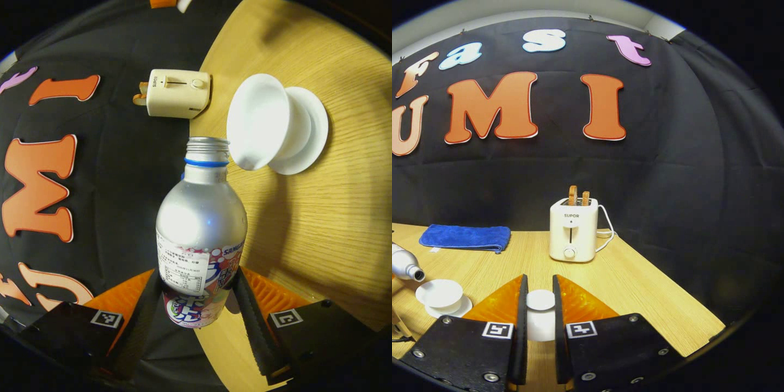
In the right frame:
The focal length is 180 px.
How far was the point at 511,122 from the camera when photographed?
1.615 ft

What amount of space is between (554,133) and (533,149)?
95 mm

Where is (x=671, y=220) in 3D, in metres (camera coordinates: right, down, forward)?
(0.348, 0.106, 0.641)

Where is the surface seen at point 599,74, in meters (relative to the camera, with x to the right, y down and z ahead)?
(0.088, -0.498, 0.492)

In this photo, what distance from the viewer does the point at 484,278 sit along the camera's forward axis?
0.288 metres

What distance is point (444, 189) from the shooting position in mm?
491

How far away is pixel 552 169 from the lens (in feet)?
1.866

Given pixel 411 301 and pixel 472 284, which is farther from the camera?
pixel 472 284

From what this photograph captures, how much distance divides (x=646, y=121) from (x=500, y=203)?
2.099 feet

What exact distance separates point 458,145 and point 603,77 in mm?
606

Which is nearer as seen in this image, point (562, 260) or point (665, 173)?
point (562, 260)

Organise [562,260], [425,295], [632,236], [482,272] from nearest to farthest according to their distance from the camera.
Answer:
[425,295] → [482,272] → [562,260] → [632,236]

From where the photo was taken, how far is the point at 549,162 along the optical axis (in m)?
0.561

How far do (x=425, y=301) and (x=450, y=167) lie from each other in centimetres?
55.1

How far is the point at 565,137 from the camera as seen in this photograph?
1.788 ft

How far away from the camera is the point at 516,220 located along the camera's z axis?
1.945ft

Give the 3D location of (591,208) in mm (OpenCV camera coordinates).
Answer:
(9, 32, 409)

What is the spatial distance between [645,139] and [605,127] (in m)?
0.156

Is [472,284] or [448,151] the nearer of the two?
[472,284]

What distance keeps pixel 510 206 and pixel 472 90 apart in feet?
1.759

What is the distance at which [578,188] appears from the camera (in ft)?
1.987

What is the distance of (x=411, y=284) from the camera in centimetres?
17.0

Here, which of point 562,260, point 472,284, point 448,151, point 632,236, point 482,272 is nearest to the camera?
point 472,284
